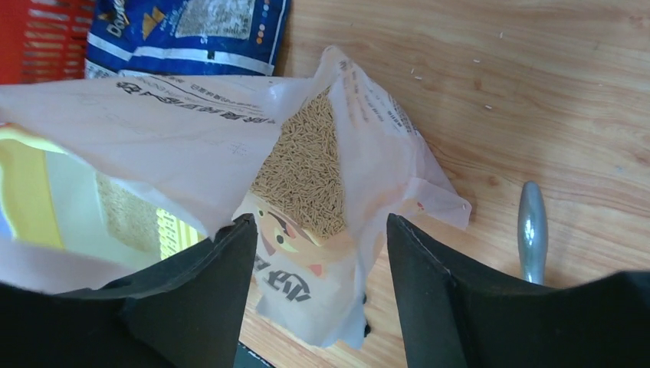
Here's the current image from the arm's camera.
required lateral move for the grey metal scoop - Right
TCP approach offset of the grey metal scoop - 4.6 cm
